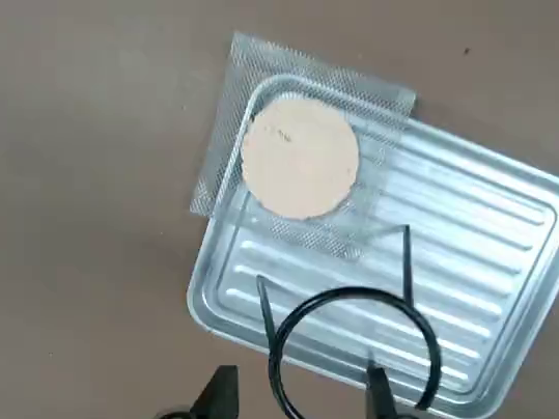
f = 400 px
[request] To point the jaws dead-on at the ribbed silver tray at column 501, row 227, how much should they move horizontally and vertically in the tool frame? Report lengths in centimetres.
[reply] right 13.7 cm, up 5.2 cm
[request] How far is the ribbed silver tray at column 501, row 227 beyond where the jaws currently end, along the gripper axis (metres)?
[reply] around 0.152 m
